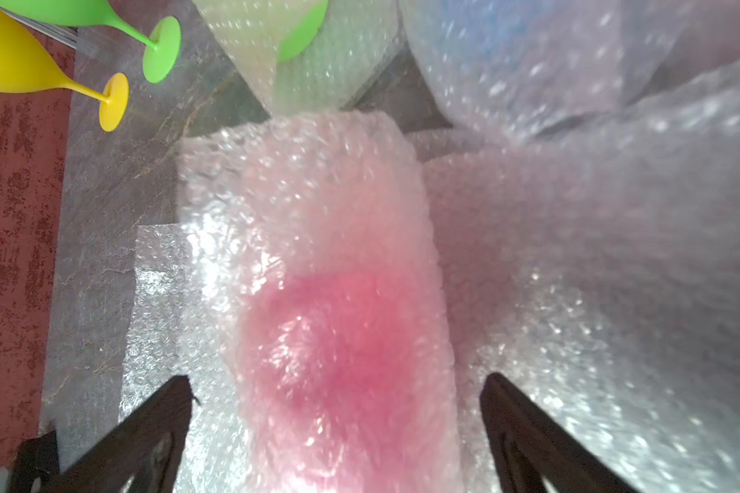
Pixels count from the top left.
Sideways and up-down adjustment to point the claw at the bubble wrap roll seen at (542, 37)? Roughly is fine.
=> 6 cm right, then 9 cm up.
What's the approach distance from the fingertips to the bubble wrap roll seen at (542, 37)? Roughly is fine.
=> 4 cm.
